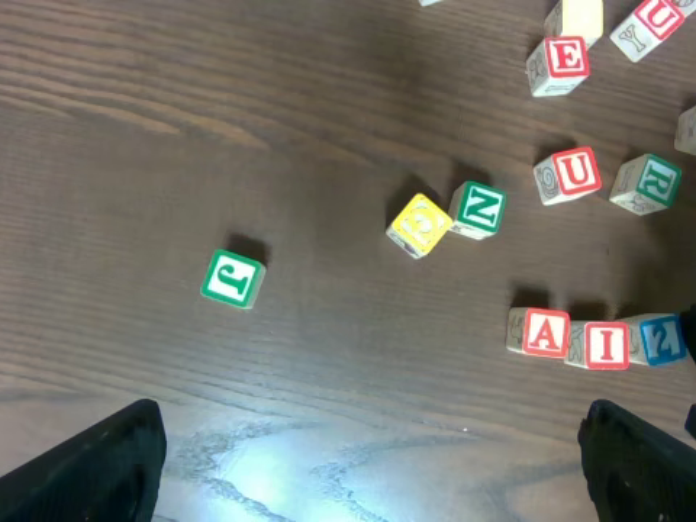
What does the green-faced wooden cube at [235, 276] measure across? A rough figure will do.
3 centimeters
